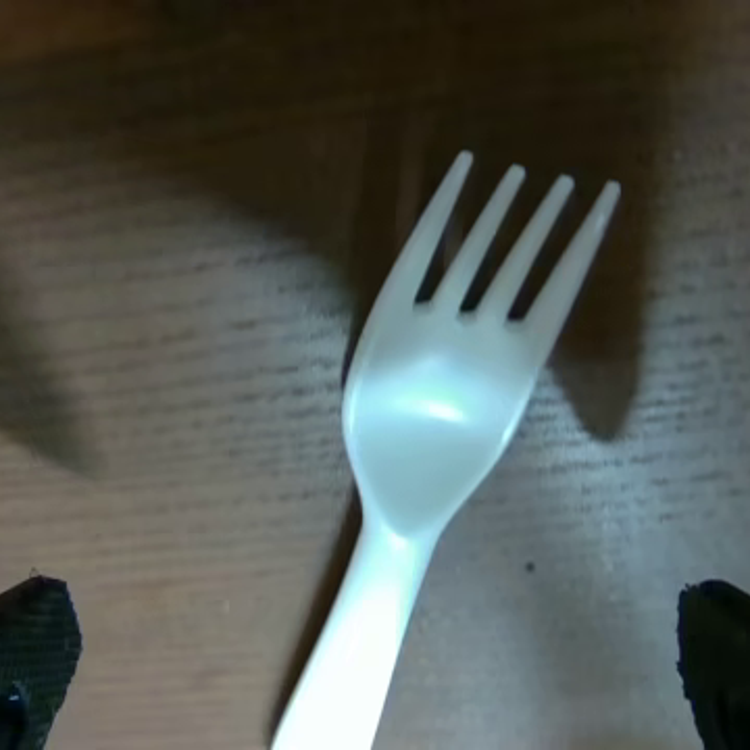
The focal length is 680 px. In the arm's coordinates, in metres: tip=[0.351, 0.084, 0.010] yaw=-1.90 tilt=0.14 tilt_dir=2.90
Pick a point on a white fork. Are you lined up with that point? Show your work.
White fork: at (448, 363)
Spot straight below the gripper: (360, 510)
Offset right in the image ≈ 0.012 m
Offset up in the image ≈ 0.030 m
Image right, in the arm's axes = (cos(yaw), sin(yaw)) = (cos(-1.90), sin(-1.90)) = (-0.323, -0.946)
Image up, in the arm's axes = (-sin(yaw), cos(yaw)) = (0.946, -0.323)
Move = offset right × image right + offset up × image up = 0.012 × (-0.323, -0.946) + 0.030 × (0.946, -0.323) = (0.025, -0.021) m
Goal = tip + move = (0.351, 0.084) + (0.025, -0.021) = (0.376, 0.063) m
Length of the move = √(0.025² + (-0.021)²) = 0.033 m
Lined up (within 0.02 m)? 0.033 ≥ 0.02, so no
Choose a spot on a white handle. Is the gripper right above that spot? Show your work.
White handle: at (332, 715)
Spot straight below the gripper: (360, 510)
Offset right in the image ≈ -0.006 m
Offset up in the image ≈ -0.063 m
Image right, in the arm's axes = (cos(yaw), sin(yaw)) = (cos(-1.90), sin(-1.90)) = (-0.323, -0.946)
Image up, in the arm's axes = (-sin(yaw), cos(yaw)) = (0.946, -0.323)
Move = offset right × image right + offset up × image up = -0.006 × (-0.323, -0.946) + (-0.063) × (0.946, -0.323) = (-0.058, 0.026) m
Goal = tip + move = (0.351, 0.084) + (-0.058, 0.026) = (0.293, 0.110) m
Length of the move = √((-0.058)² + 0.026²) = 0.064 m
Lined up (within 0.02 m)? 0.064 ≥ 0.02, so no
